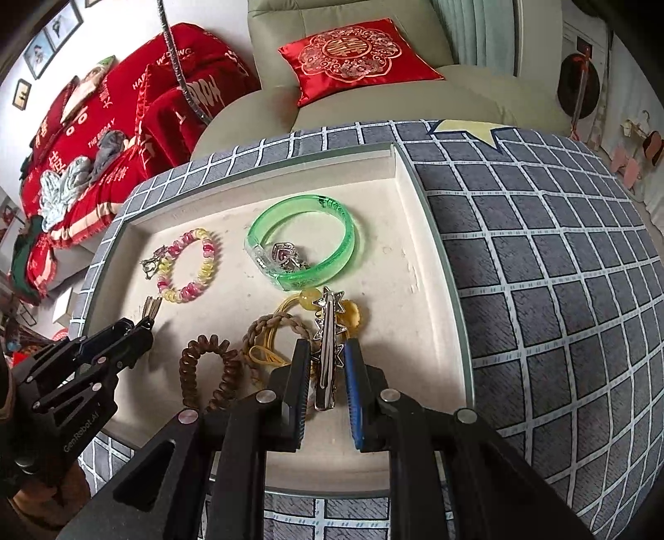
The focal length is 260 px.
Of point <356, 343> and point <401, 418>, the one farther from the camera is point <356, 343>.
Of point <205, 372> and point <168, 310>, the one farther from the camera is point <168, 310>.
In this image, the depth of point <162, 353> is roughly 16 cm.
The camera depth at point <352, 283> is 15 cm.
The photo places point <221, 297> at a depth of 17 cm.
